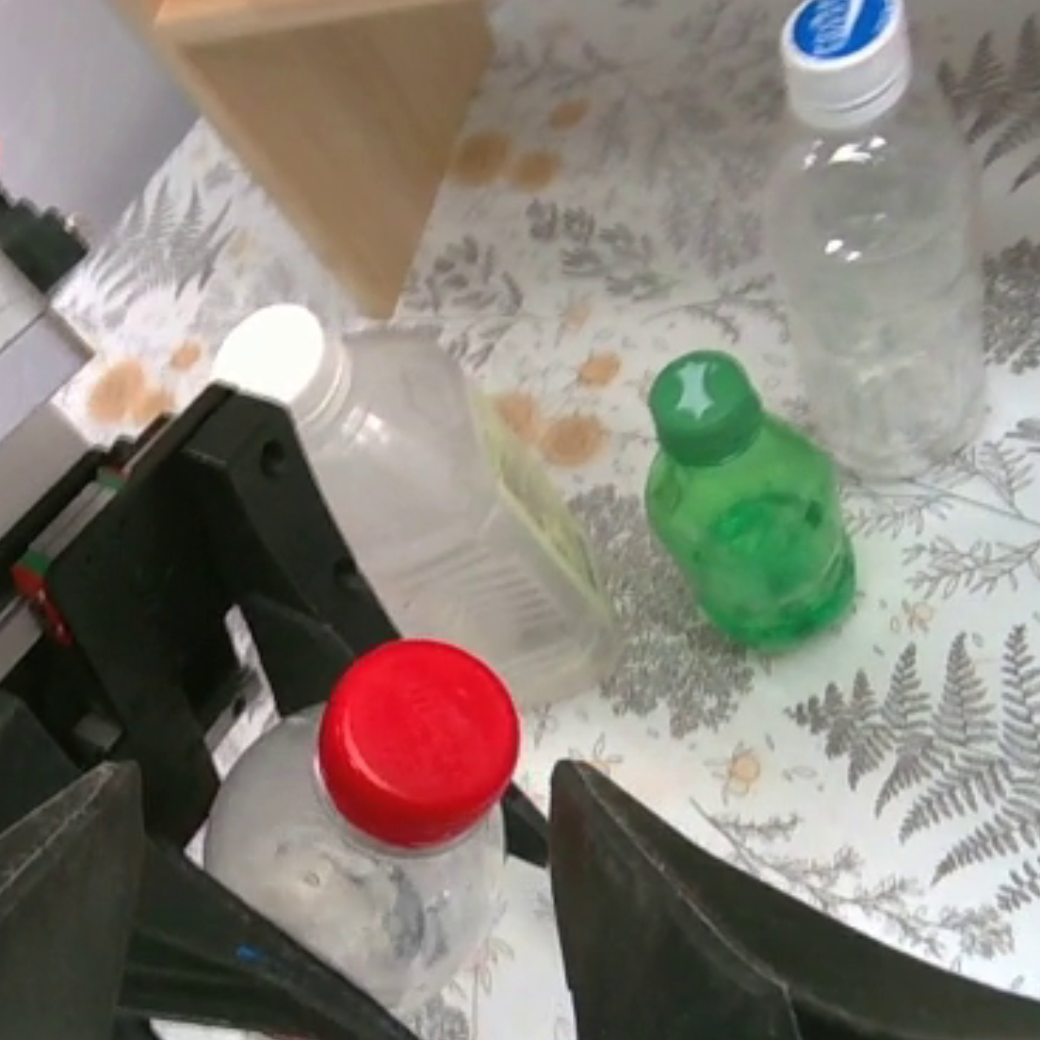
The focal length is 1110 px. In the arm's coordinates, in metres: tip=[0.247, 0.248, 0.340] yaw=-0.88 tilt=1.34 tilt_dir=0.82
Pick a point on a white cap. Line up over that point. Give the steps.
White cap: at (846, 52)
Going straight down, the gripper lands at: (424, 831)
Offset right in the picture ≈ 0.088 m
Offset up in the picture ≈ 0.216 m
Picture right, in the arm's axes = (cos(yaw), sin(yaw)) = (cos(-0.88), sin(-0.88)) = (0.637, -0.771)
Picture up, in the arm's axes = (-sin(yaw), cos(yaw)) = (0.771, 0.637)
Move = offset right × picture right + offset up × picture up = 0.088 × (0.637, -0.771) + 0.216 × (0.771, 0.637) = (0.223, 0.070) m
Target = tip + move = (0.247, 0.248) + (0.223, 0.070) = (0.470, 0.318) m
Length of the move = √(0.223² + 0.070²) = 0.234 m
Lined up already (within 0.02 m)? 0.234 ≥ 0.02, so no
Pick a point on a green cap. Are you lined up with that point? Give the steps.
Green cap: at (702, 399)
Going straight down, the gripper lands at: (424, 831)
Offset right in the picture ≈ 0.031 m
Offset up in the picture ≈ 0.159 m
Picture right, in the arm's axes = (cos(yaw), sin(yaw)) = (cos(-0.88), sin(-0.88)) = (0.637, -0.771)
Picture up, in the arm's axes = (-sin(yaw), cos(yaw)) = (0.771, 0.637)
Move = offset right × picture right + offset up × picture up = 0.031 × (0.637, -0.771) + 0.159 × (0.771, 0.637) = (0.142, 0.077) m
Target = tip + move = (0.247, 0.248) + (0.142, 0.077) = (0.389, 0.325) m
Length of the move = √(0.142² + 0.077²) = 0.162 m
Lined up (within 0.02 m)? 0.162 ≥ 0.02, so no
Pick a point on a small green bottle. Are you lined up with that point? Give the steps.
Small green bottle: at (739, 493)
Going straight down, the gripper lands at: (424, 831)
Offset right in the picture ≈ 0.032 m
Offset up in the picture ≈ 0.147 m
Picture right, in the arm's axes = (cos(yaw), sin(yaw)) = (cos(-0.88), sin(-0.88)) = (0.637, -0.771)
Picture up, in the arm's axes = (-sin(yaw), cos(yaw)) = (0.771, 0.637)
Move = offset right × picture right + offset up × picture up = 0.032 × (0.637, -0.771) + 0.147 × (0.771, 0.637) = (0.134, 0.069) m
Target = tip + move = (0.247, 0.248) + (0.134, 0.069) = (0.381, 0.317) m
Length of the move = √(0.134² + 0.069²) = 0.151 m
Lined up (within 0.02 m)? 0.151 ≥ 0.02, so no
